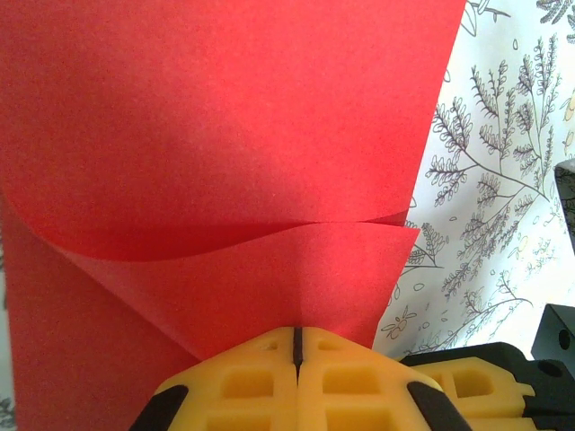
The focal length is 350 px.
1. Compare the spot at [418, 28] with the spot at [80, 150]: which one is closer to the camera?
The spot at [80, 150].
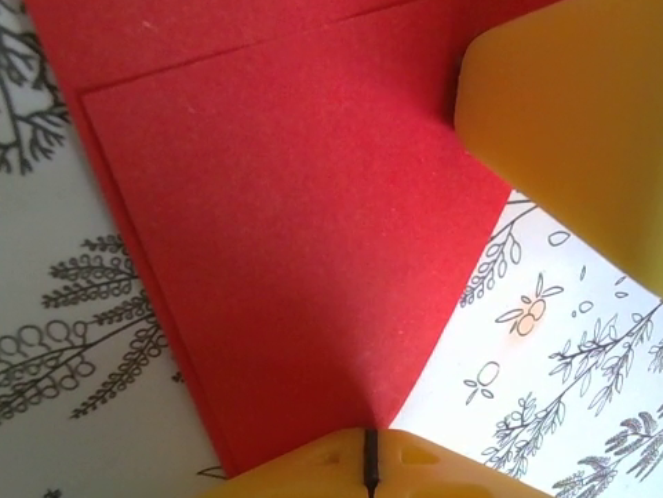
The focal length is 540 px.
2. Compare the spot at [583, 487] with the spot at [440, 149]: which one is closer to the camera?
The spot at [440, 149].
